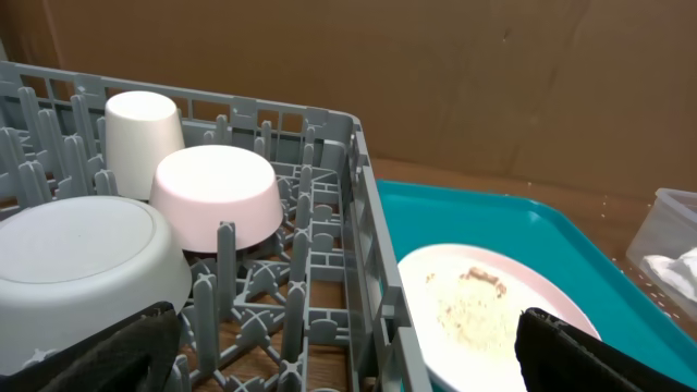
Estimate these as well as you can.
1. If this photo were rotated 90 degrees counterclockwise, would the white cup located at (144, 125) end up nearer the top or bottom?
Bottom
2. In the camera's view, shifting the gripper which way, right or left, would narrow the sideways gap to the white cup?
Left
